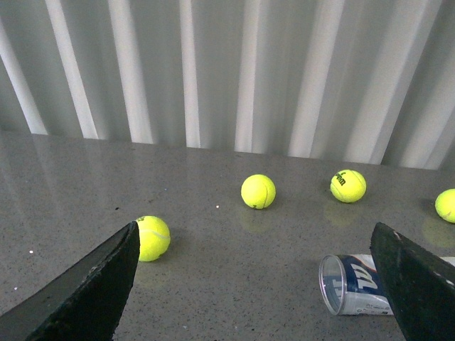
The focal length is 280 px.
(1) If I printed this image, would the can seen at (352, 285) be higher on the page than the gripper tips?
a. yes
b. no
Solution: b.
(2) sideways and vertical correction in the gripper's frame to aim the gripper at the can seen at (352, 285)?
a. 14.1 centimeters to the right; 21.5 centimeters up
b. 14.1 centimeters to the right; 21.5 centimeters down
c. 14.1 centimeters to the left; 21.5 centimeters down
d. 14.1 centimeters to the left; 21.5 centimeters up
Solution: b.
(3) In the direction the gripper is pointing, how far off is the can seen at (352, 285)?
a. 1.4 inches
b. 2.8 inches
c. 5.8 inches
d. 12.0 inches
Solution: c.
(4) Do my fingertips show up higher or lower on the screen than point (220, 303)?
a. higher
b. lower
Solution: a.
